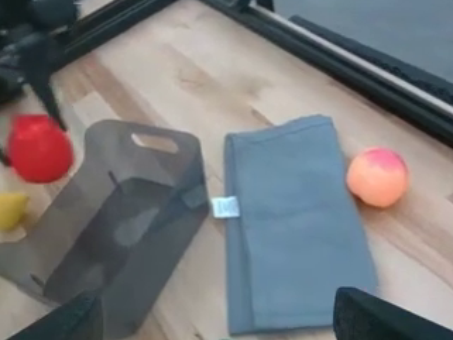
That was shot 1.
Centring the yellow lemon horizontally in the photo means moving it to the right.
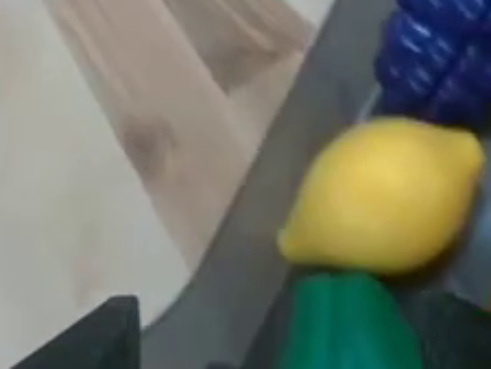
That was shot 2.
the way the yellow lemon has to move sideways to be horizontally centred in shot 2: left.
